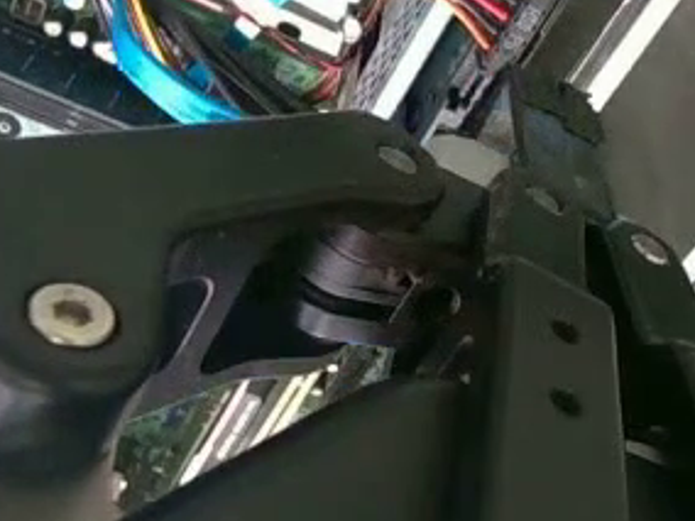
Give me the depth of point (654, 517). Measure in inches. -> 3.3
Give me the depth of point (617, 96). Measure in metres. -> 0.352
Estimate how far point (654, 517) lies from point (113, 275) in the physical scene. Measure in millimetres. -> 50
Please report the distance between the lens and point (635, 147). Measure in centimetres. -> 32.0
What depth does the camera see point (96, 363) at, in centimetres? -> 7.2
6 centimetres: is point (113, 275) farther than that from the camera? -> Yes.
